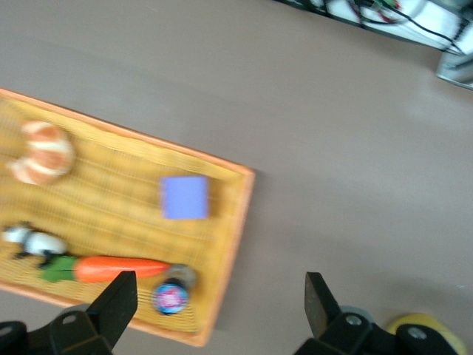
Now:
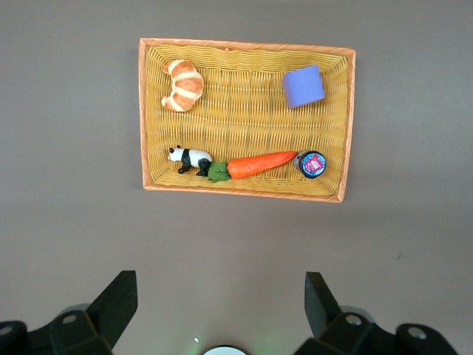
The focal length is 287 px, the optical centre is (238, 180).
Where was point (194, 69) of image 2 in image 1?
[59, 139]
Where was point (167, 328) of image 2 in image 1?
out of view
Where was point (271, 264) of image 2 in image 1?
out of view
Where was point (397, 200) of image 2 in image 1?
[281, 343]
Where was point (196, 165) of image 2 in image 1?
[39, 254]
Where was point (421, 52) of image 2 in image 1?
[338, 185]
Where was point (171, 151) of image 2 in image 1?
[11, 229]
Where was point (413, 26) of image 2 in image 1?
[334, 154]
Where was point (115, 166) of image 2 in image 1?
out of view
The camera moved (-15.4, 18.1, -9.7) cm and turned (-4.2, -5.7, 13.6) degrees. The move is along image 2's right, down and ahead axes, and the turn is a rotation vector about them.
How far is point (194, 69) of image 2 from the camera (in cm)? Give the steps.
Same point in image 1: (59, 139)
Lens distortion: small
With the camera's turn undone = (59, 139) rotated by (4.2, 5.7, -13.6) degrees = (88, 159)
Parallax in x = 88 - 194 = -106 px
Pixels from centre = 88 - 238 = -150 px
Depth = (focal length * move right - pixels from centre * move ahead) / parallax = (287 * (-15.4) - (-150) * (-9.7)) / (-106) = (-4419.8 - 1455) / (-106) = -5874.8 / (-106) = 55.4 cm
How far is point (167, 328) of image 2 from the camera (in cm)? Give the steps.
Same point in image 1: out of view, so can't triangulate
Depth: about 67.4 cm
